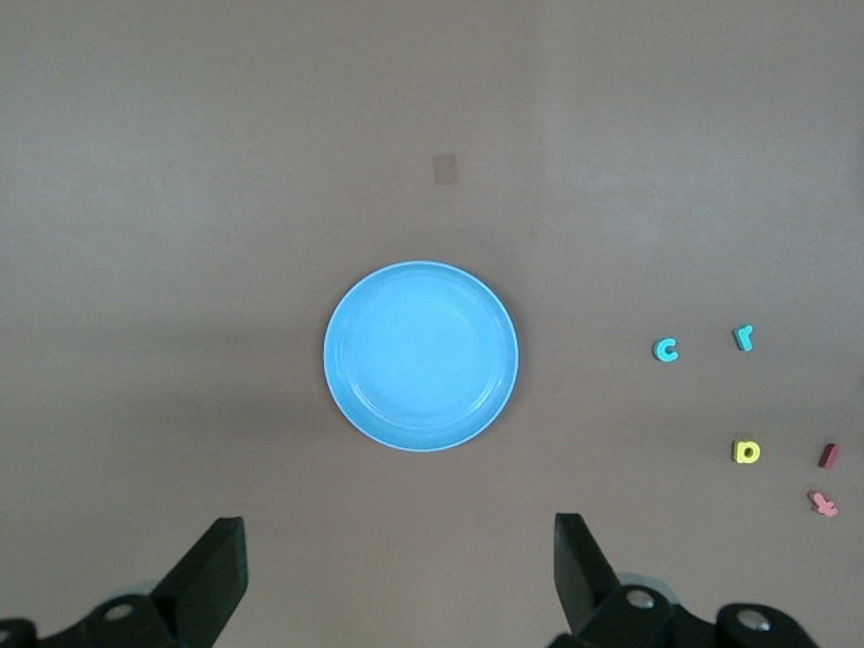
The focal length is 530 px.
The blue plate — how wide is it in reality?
Around 0.197m
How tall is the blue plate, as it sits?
Around 0.019m
